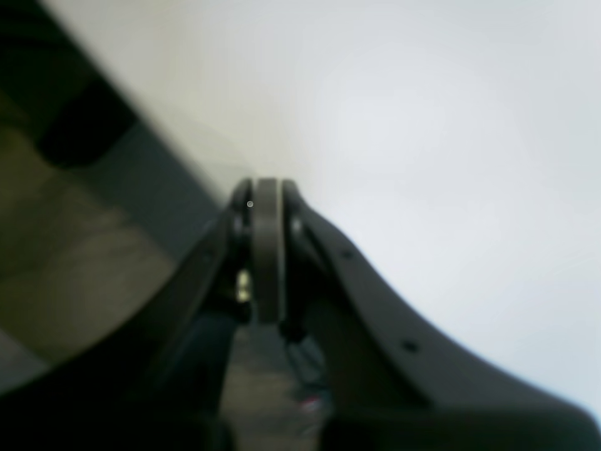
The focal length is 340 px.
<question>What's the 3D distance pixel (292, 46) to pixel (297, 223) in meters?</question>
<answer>~0.057m.</answer>
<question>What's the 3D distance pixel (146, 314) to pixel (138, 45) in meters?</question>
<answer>~0.088m.</answer>
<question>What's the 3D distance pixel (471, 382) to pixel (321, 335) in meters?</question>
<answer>~0.040m.</answer>
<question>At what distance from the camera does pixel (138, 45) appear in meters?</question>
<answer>~0.104m.</answer>
